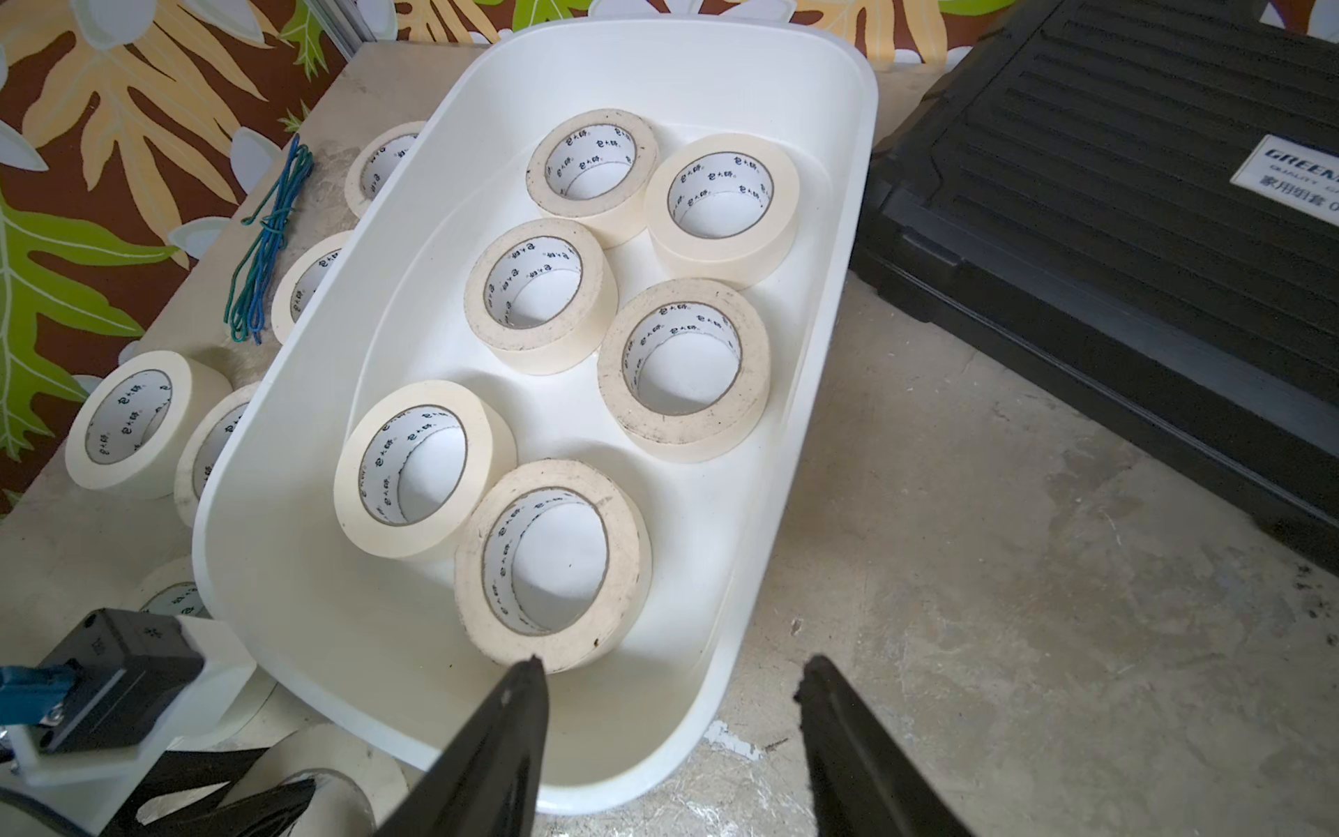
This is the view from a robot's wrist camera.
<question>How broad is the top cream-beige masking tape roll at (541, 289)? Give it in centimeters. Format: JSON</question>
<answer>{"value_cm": 10.9}</answer>
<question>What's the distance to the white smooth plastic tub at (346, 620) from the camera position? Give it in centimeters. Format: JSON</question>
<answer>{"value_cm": 28.7}</answer>
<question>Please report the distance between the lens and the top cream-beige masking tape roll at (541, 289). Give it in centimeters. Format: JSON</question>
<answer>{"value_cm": 40.2}</answer>
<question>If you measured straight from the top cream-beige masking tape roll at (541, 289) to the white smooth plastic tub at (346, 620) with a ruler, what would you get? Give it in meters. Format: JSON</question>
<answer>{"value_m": 0.262}</answer>
